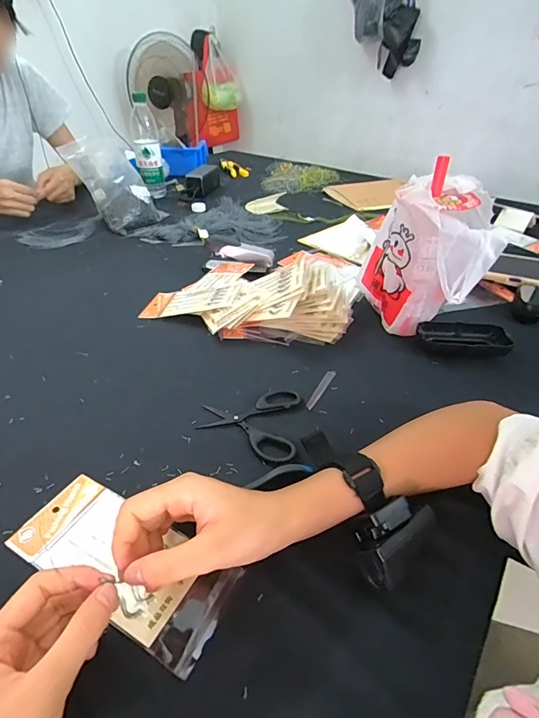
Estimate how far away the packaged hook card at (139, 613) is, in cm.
29.6
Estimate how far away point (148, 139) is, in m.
0.925
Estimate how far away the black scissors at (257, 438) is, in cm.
40.6
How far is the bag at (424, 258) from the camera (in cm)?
48.9
